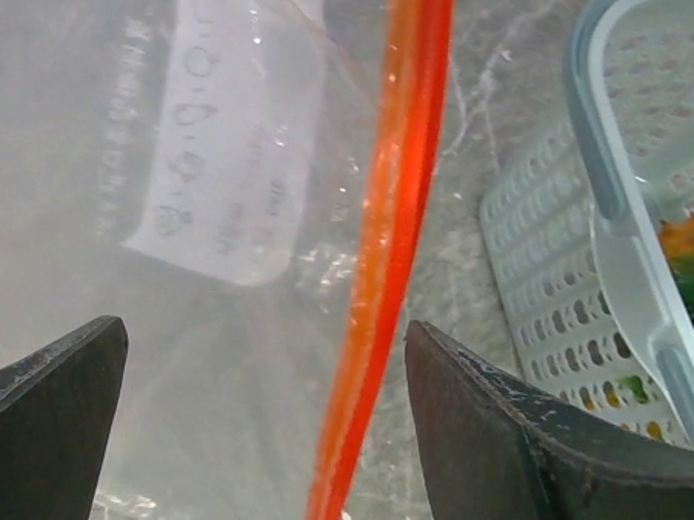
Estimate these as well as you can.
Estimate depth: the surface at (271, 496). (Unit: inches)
14.0 inches

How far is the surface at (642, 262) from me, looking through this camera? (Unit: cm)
26.7 centimetres

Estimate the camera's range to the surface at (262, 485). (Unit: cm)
35.7 centimetres

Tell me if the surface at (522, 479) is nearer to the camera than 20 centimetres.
Yes

